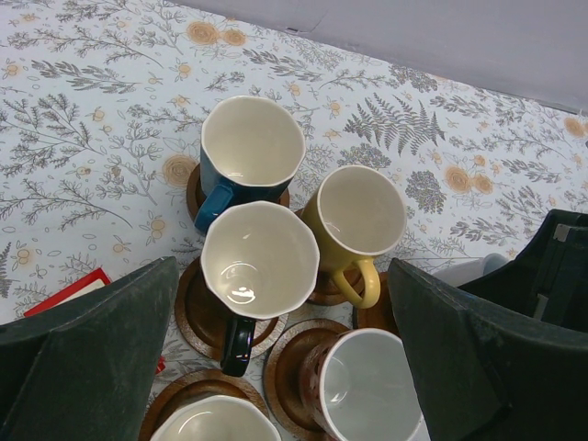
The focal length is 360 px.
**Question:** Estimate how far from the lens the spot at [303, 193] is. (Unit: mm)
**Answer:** 414 mm.

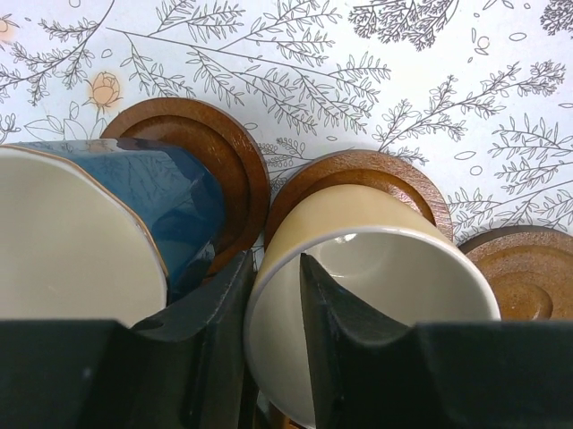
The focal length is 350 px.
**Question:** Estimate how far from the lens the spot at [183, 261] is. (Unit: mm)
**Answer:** 115 mm.

